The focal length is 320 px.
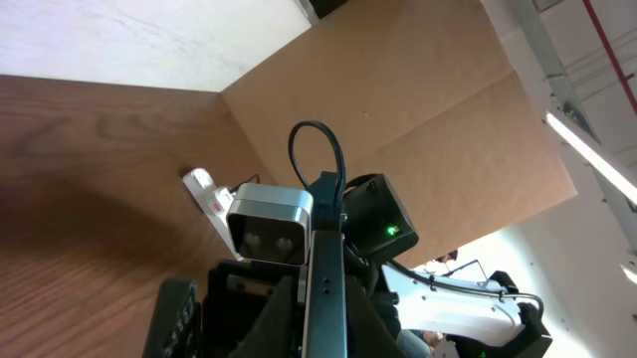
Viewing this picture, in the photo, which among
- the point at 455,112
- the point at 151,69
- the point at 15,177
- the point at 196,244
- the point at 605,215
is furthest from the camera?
the point at 605,215

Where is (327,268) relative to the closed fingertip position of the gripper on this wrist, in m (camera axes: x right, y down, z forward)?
(0.003, -0.010, -0.008)

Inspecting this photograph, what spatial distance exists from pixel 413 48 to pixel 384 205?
78.0 centimetres

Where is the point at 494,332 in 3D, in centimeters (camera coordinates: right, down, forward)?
(19.1, 16.9, 35.3)

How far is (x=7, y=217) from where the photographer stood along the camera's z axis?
1.114 ft

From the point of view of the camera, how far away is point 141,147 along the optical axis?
583 millimetres

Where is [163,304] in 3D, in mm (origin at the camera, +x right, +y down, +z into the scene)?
(-87, 69, 176)

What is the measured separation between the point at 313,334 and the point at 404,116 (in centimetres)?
93.0

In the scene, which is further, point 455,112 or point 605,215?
point 605,215

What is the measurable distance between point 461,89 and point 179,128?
0.742m

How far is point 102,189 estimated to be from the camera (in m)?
0.462

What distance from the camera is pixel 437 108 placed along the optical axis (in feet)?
3.019

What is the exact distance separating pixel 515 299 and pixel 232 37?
0.706 metres

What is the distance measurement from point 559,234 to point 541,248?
21.2 cm

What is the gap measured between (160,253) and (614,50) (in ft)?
10.794

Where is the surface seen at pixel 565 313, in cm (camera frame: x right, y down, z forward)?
(253.2, 139.4, 331.0)

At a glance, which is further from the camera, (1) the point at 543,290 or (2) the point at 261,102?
(1) the point at 543,290

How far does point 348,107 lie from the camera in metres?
0.967

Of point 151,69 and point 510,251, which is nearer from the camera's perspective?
point 151,69

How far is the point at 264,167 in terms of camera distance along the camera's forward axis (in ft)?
3.469

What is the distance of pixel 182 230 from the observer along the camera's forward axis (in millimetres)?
568

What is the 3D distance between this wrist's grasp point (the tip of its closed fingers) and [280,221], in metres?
0.069

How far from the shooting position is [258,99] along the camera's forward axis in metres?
1.020

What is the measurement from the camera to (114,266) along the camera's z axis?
0.419 meters

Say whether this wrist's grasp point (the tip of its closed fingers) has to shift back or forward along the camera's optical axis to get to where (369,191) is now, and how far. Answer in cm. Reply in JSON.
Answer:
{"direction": "forward", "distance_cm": 16.6}

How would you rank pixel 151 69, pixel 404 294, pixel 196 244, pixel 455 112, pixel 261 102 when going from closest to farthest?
pixel 404 294 < pixel 196 244 < pixel 151 69 < pixel 455 112 < pixel 261 102

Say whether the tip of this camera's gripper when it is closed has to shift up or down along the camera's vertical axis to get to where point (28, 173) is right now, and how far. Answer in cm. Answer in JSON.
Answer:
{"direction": "up", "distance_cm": 4.0}
